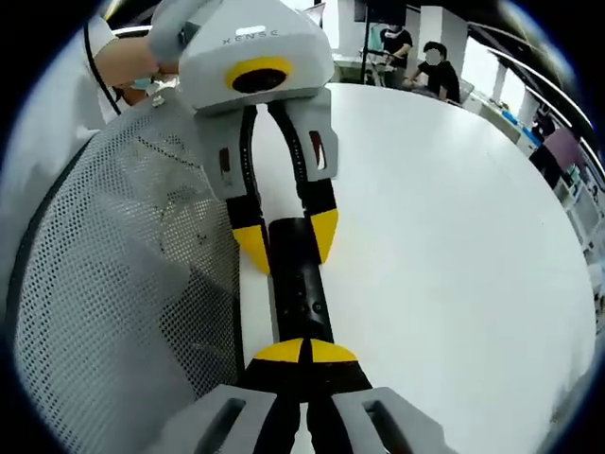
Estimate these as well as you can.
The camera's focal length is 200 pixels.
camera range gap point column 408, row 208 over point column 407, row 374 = 89 millimeters.
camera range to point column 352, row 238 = 186 millimeters.
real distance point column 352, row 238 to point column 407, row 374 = 134 millimeters.
